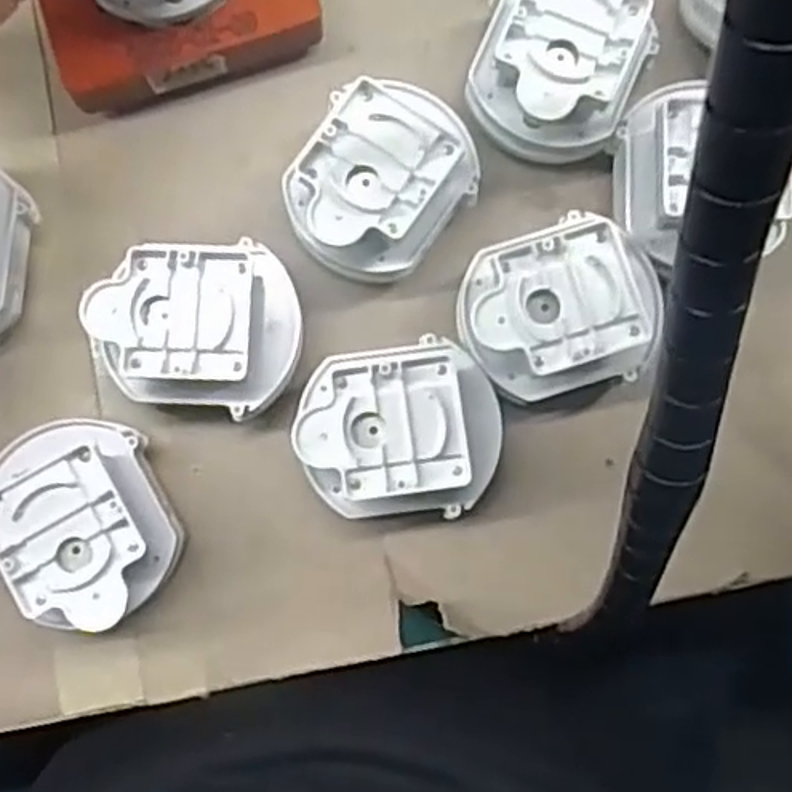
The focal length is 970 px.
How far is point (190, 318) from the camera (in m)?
0.32
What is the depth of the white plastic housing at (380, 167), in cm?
35.5
